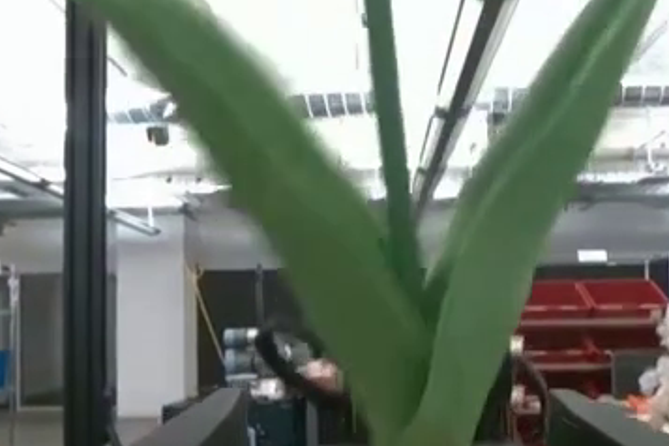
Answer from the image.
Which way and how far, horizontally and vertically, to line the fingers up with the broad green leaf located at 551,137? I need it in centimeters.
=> 1.9 centimetres right, then 4.8 centimetres up
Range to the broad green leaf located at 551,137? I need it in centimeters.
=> 8.3 centimetres
